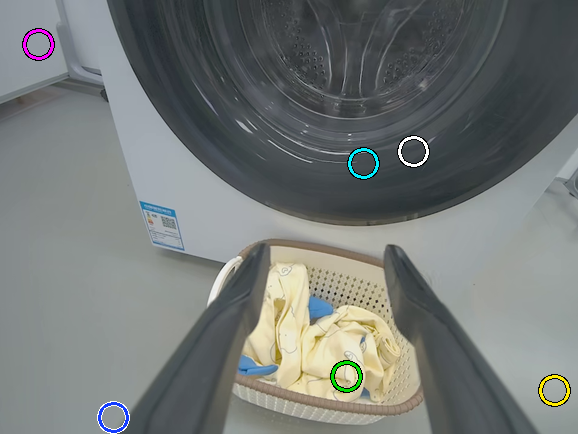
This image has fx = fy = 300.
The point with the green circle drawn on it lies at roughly 38.0 centimetres from the camera.
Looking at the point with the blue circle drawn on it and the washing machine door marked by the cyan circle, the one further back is the point with the blue circle drawn on it.
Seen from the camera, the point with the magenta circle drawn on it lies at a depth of 99.2 centimetres.
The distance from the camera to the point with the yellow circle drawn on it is 46.7 centimetres.
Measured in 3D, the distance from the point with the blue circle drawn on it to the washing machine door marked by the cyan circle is 46.7 centimetres.
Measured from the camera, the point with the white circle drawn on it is 33.4 centimetres away.
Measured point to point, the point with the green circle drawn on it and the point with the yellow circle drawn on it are 42.6 centimetres apart.
